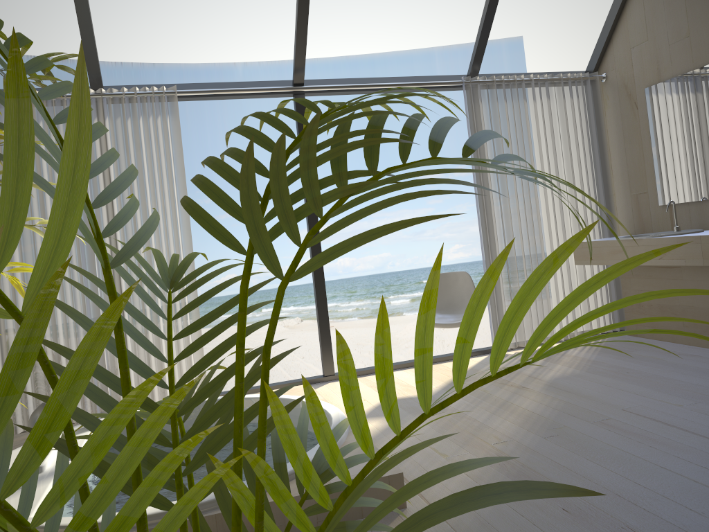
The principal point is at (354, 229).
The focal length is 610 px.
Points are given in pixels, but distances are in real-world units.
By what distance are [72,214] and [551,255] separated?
13.9 inches

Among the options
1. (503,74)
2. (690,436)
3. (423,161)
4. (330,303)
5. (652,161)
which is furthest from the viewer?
(330,303)

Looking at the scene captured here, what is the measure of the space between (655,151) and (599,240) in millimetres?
787

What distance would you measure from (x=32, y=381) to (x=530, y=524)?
311 cm

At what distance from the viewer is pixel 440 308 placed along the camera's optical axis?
14.0ft

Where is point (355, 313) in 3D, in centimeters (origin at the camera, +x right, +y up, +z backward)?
(3, -203, -1478)

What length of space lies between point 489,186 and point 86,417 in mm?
4227

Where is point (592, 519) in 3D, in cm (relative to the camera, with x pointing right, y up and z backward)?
(75, -91, -193)

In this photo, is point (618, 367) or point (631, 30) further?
point (631, 30)

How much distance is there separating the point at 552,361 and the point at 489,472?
1.98m

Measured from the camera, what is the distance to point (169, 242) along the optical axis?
3948 millimetres

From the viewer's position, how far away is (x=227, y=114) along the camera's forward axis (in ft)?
47.4

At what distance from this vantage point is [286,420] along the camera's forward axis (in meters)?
0.52

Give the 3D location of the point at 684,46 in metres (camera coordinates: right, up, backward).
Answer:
(2.24, 1.24, -4.17)

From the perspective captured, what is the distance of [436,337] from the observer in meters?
14.9

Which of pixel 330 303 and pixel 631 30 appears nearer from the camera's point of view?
pixel 631 30

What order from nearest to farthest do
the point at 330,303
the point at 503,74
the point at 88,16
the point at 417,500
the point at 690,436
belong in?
1. the point at 417,500
2. the point at 690,436
3. the point at 88,16
4. the point at 503,74
5. the point at 330,303

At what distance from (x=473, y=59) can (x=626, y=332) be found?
4.38 metres

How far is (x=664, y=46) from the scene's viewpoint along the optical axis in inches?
171

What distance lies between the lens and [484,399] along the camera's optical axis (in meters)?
3.43

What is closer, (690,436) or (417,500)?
(417,500)

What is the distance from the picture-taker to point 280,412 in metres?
0.52

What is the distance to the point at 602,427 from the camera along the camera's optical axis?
2.76m
